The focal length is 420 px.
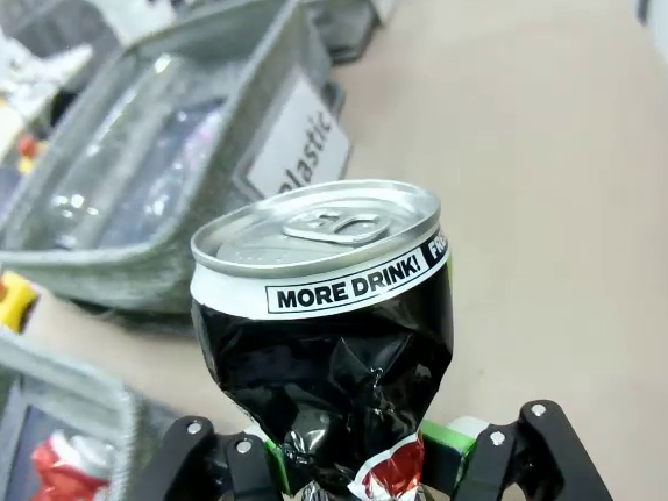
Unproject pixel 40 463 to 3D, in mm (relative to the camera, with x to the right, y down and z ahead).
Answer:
(-171, 119, 181)

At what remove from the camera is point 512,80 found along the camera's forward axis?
0.370 metres

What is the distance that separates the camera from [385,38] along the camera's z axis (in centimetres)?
46.9

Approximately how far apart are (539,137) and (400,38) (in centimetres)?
23.2

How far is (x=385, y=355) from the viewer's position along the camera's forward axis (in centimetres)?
8.8

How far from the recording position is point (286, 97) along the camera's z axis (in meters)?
0.283

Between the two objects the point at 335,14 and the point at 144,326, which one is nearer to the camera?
the point at 144,326

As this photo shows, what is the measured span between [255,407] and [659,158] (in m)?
0.361

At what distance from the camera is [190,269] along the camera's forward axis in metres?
0.216

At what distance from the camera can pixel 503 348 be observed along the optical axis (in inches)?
8.90

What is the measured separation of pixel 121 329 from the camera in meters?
0.297

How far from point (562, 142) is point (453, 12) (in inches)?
11.50

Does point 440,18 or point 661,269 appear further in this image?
point 440,18

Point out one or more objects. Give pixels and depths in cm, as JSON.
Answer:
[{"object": "crushed black can", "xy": [326, 331], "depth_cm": 8.6}]

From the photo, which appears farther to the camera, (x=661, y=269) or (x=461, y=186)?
(x=461, y=186)

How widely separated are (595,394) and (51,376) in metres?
0.310

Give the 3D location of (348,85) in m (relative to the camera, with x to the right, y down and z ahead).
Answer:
(0.014, -0.170, 0.417)

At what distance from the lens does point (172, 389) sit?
0.258 meters
